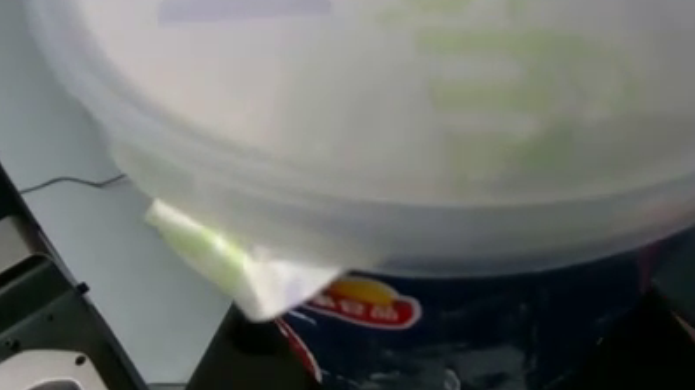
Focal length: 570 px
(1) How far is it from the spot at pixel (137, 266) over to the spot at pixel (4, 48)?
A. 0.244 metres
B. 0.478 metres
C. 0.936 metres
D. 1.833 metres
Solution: C
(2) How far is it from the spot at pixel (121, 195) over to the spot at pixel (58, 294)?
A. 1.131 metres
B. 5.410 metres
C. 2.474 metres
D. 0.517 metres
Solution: A
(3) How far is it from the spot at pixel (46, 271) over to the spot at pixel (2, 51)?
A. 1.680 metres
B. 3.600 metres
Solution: A
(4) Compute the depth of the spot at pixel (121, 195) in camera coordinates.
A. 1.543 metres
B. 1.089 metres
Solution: A
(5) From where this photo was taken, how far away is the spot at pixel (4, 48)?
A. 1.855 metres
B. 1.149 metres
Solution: A
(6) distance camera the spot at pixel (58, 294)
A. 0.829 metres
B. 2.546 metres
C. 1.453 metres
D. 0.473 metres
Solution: D
